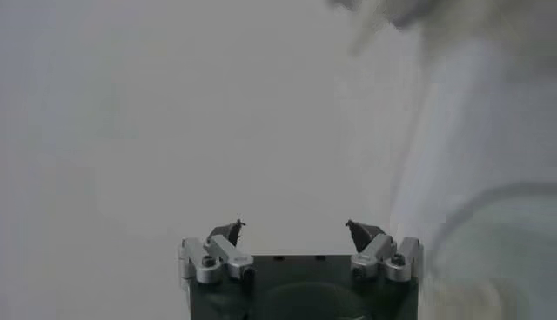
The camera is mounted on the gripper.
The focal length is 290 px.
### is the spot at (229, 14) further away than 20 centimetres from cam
Yes

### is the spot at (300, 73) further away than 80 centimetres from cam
No

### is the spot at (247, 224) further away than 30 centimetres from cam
Yes

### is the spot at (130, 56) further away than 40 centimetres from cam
Yes

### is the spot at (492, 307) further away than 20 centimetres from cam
Yes

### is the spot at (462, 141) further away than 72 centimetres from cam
No

